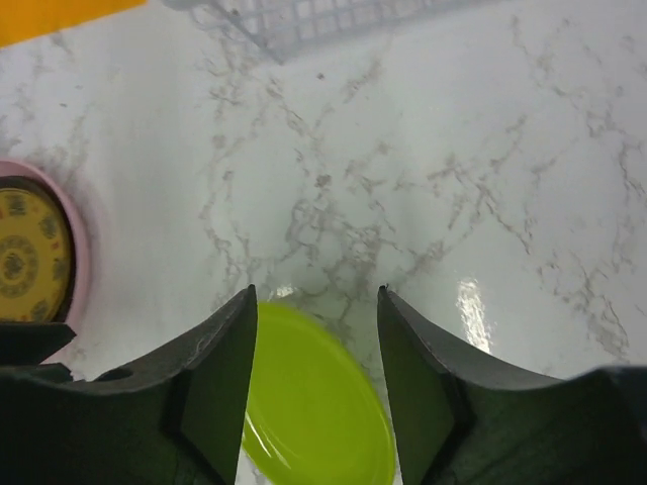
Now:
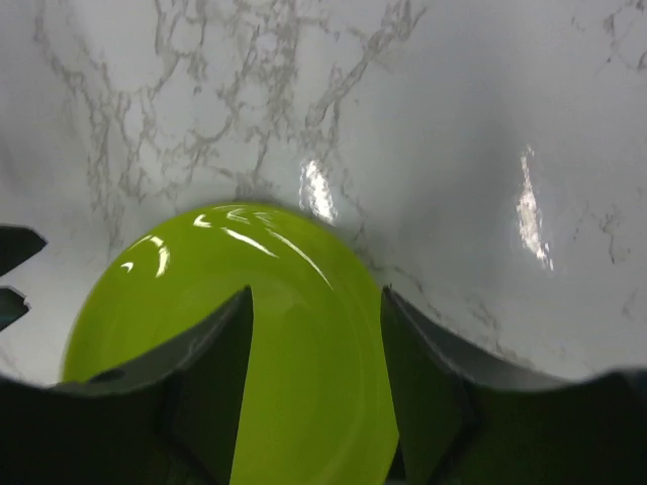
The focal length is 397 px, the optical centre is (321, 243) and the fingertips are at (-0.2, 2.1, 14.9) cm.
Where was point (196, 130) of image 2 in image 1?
[303, 288]
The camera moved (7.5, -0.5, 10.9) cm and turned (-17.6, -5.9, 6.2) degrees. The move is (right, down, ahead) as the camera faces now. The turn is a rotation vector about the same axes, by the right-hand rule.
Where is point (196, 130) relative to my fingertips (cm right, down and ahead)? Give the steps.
Same point in image 1: (303, 288)
Lens distortion: small
Without the rotation = (303, 288) rotated by (17.6, 5.9, -6.2) degrees = (343, 164)
Shift in x = 343 - 196 = 147 px
Pixels from centre = 343 - 321 = 22 px
Depth = (focal length · move right - pixels from centre · move ahead) / shift = (397 · 7.5 - 22 · 10.9) / 147 = (2977.5 - 239.8) / 147 = 2737.7 / 147 = 18.6 cm
Right of the camera = (x - centre x) · depth / focal length = (196 - 321) · 18.6 / 397 = -5.9 cm
Down from the camera = (y - centre y) · depth / focal length = (130 - 243) · 18.6 / 397 = -5.3 cm
From the fingertips = (right, down, depth) - fingertips = (-5.9, -5.3, 18.6) - (-0.2, 2.1, 14.9) = (-5.7, -7.4, 3.7) cm
Between the fingers? no
